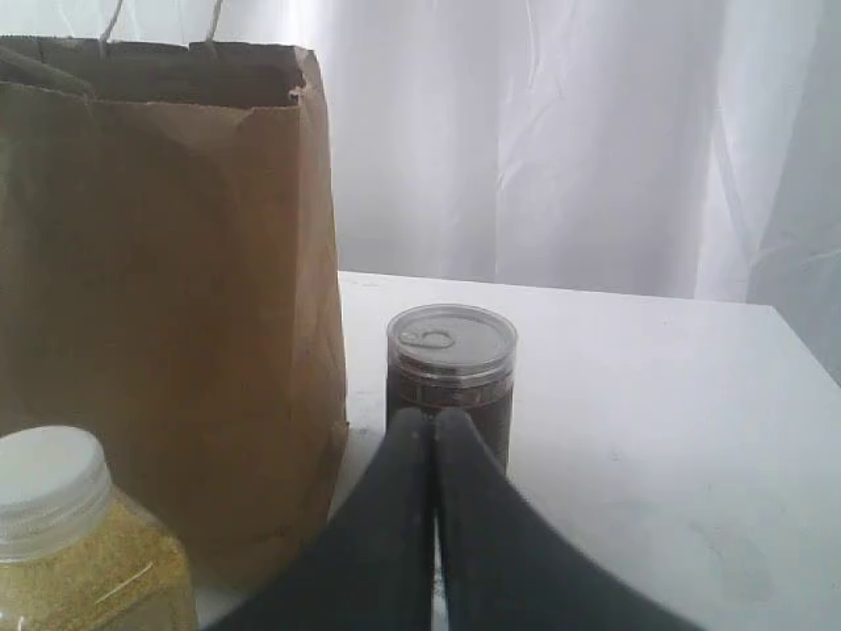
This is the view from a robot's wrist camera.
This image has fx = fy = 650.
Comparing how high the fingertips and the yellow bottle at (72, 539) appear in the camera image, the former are higher.
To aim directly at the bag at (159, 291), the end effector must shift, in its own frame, down.
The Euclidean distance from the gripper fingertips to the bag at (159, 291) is 7.2 in.
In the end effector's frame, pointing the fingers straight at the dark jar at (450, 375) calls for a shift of 0.7 in to the right and 3.5 in down.
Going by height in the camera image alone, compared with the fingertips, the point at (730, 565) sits lower.
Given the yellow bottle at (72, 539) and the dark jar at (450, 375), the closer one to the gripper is the yellow bottle.
